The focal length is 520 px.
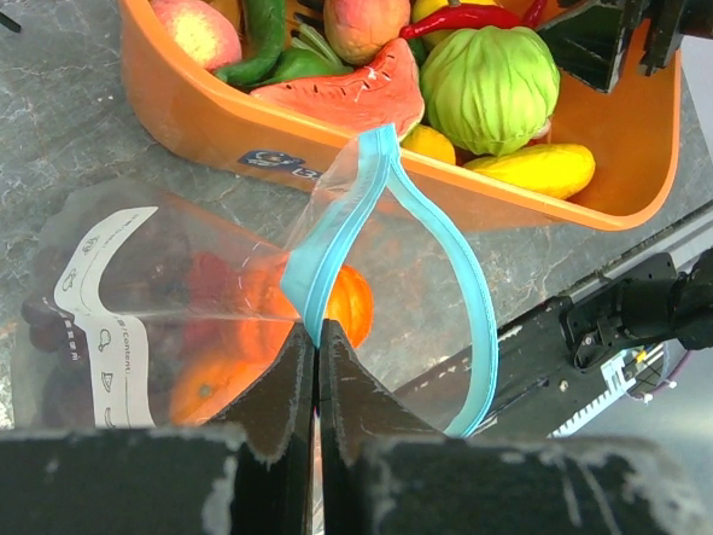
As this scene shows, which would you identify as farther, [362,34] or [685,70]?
[685,70]

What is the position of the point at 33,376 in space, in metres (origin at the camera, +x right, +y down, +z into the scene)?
(-0.206, 0.069, 0.318)

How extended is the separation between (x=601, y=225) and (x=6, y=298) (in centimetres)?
37.8

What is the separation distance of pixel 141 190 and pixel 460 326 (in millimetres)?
300

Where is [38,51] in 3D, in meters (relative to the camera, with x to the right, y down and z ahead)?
(-0.213, -0.145, 0.332)

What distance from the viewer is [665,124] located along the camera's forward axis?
379 mm

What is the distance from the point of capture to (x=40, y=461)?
0.103ft

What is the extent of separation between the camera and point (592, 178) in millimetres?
416

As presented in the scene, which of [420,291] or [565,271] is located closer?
[420,291]

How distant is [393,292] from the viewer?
0.456 metres

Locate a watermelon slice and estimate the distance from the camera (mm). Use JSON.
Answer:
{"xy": [348, 92], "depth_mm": 330}

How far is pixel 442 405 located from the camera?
0.472m

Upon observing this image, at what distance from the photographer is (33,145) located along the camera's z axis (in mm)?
327

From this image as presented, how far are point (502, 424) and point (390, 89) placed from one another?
1.069 feet

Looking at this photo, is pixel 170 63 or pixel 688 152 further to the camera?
pixel 688 152

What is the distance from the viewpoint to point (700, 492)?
2.118 ft

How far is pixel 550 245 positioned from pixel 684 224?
0.250 metres

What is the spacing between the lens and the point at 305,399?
3.64 inches

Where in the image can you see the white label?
[105, 320]
